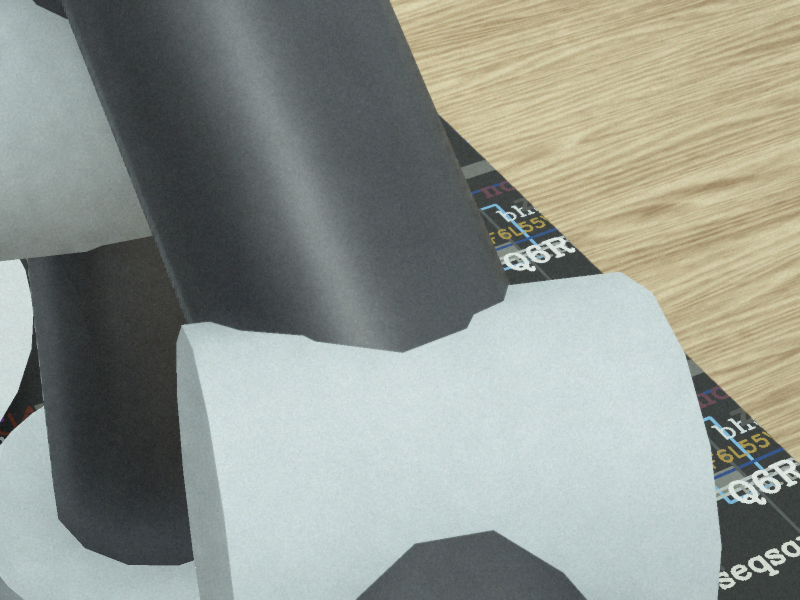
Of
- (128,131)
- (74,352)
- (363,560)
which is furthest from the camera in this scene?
(74,352)

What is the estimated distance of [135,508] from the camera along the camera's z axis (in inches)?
22.46

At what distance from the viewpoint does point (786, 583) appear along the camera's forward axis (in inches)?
25.15

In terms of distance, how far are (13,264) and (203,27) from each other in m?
0.34

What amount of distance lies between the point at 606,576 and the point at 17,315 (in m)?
0.37

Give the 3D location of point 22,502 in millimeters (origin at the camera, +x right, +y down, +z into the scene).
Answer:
(-124, 67, 606)

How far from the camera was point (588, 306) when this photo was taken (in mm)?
399

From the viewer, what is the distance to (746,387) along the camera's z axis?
79.75 inches

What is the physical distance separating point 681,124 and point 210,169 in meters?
2.06

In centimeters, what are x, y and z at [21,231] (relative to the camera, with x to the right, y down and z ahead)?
(-9.9, -1.8, 48.1)

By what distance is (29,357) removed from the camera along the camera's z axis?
0.71m

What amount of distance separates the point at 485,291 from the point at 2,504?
0.859 feet

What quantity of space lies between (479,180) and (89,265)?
0.33 metres

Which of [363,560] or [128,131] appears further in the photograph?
[128,131]

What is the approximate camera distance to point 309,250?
15.34 inches

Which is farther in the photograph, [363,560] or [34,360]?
[34,360]

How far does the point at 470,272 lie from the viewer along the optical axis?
40.1cm

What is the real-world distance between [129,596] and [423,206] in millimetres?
230

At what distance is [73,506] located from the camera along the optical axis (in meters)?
0.58

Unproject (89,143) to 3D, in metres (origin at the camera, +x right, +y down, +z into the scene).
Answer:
(-0.079, -0.040, 0.467)

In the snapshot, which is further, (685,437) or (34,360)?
(34,360)

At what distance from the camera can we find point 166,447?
1.817 feet

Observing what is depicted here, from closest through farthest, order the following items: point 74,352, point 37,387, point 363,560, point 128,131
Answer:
point 363,560 → point 128,131 → point 74,352 → point 37,387
